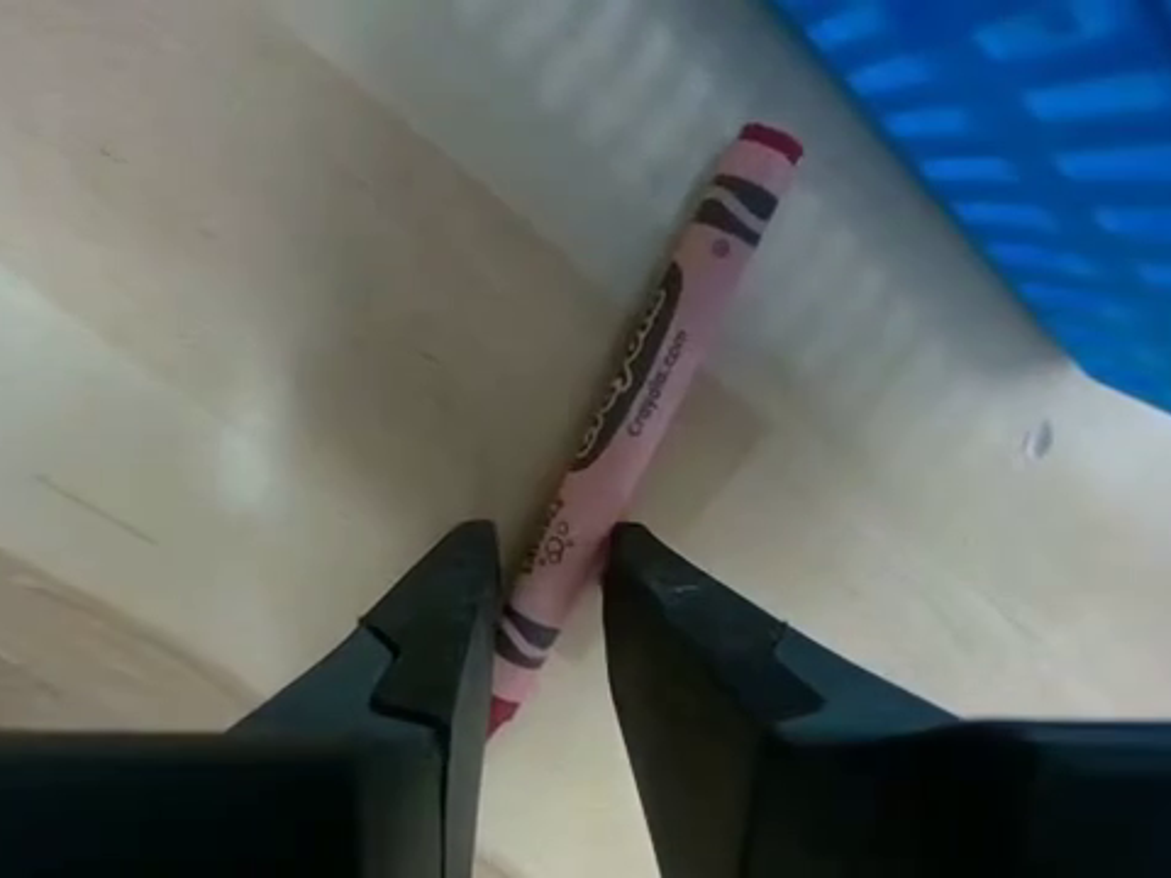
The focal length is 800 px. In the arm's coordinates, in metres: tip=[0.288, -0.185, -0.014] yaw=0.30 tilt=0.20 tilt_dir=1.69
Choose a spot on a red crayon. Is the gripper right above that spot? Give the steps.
Red crayon: at (635, 425)
Spot straight below the gripper: (562, 568)
Gap right in the picture ≈ 0.008 m
Gap up in the picture ≈ 0.022 m
Picture right, in the arm's axes = (cos(yaw), sin(yaw)) = (cos(0.30), sin(0.30)) = (0.955, 0.296)
Picture up, in the arm's axes = (-sin(yaw), cos(yaw)) = (-0.296, 0.955)
Move = gap right * picture right + gap up * picture up = 0.008 * (0.955, 0.296) + 0.022 * (-0.296, 0.955) = (0.001, 0.023) m
Target = tip + move = (0.288, -0.185) + (0.001, 0.023) = (0.289, -0.162) m
Distance to move = sqrt(0.001^2 + 0.023^2) = 0.023 m
Lined up (within 0.02 m)? 0.023 >= 0.02, so no
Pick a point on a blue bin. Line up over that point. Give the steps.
Blue bin: at (1077, 171)
Spot straight below the gripper: (562, 568)
Gap right in the picture ≈ 0.042 m
Gap up in the picture ≈ 0.049 m
Picture right, in the arm's axes = (cos(yaw), sin(yaw)) = (cos(0.30), sin(0.30)) = (0.955, 0.296)
Picture up, in the arm's axes = (-sin(yaw), cos(yaw)) = (-0.296, 0.955)
Move = gap right * picture right + gap up * picture up = 0.042 * (0.955, 0.296) + 0.049 * (-0.296, 0.955) = (0.026, 0.059) m
Target = tip + move = (0.288, -0.185) + (0.026, 0.059) = (0.314, -0.126) m
Distance to move = sqrt(0.026^2 + 0.059^2) = 0.064 m
Lined up before moving (within 0.02 m)? 0.064 >= 0.02, so no
